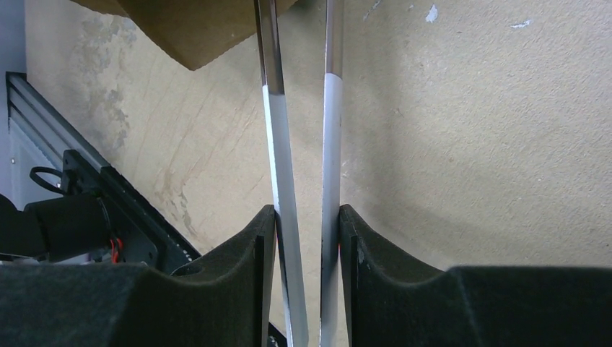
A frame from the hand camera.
the brown paper at pixel (196,28) distance (gripper tips) - 0.092 m
